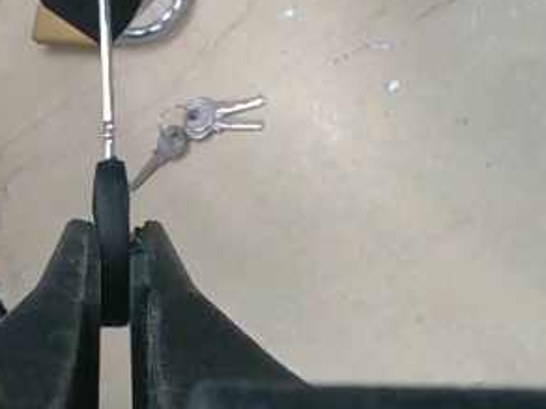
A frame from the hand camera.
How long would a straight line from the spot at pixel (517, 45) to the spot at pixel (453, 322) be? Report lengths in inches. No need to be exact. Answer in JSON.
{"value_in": 5}
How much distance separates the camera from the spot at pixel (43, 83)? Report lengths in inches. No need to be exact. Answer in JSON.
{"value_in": 19}
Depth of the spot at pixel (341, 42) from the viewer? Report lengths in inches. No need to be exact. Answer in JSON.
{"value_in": 16}
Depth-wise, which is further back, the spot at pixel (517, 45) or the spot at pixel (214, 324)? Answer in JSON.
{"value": "spot at pixel (517, 45)"}
